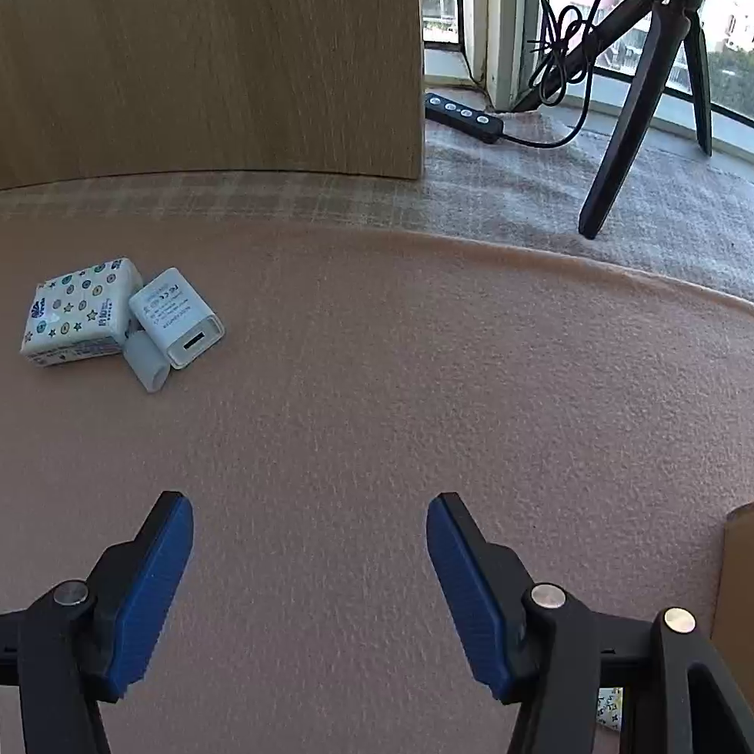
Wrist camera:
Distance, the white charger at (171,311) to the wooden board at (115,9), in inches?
about 8.6 inches
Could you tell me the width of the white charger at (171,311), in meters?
about 0.034 meters
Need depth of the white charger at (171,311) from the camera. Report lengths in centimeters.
about 24.5 centimeters
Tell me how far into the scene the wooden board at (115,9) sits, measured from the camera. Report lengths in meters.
about 0.226 meters
